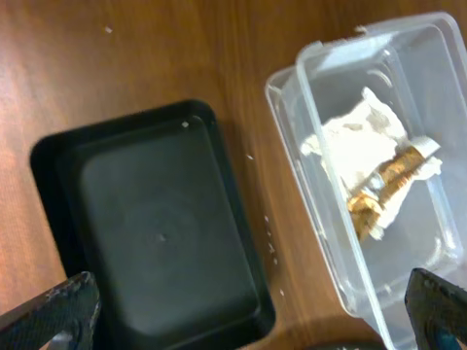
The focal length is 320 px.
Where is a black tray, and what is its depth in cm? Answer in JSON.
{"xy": [132, 171], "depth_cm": 35.5}
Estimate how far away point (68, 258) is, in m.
0.324
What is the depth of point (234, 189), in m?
0.367
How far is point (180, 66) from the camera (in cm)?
37.3
